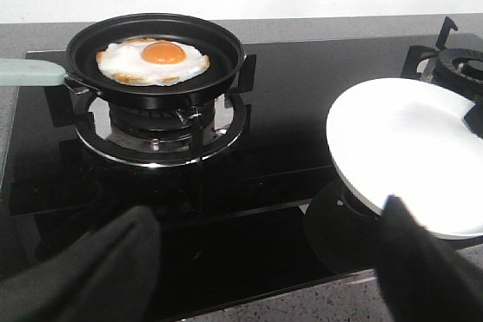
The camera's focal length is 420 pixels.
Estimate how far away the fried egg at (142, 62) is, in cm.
40.1
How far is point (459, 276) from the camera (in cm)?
7.9
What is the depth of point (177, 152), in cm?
41.3
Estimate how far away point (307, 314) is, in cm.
31.2
